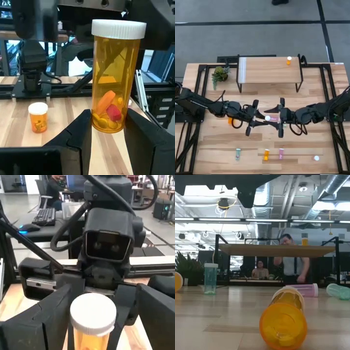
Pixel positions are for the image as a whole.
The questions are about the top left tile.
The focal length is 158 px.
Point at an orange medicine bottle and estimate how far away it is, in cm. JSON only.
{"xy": [114, 73], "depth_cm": 8.2}
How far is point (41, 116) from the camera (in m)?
0.377
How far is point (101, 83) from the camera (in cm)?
8.6
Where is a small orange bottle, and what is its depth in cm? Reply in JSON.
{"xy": [38, 116], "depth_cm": 37.5}
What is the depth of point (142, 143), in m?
0.071
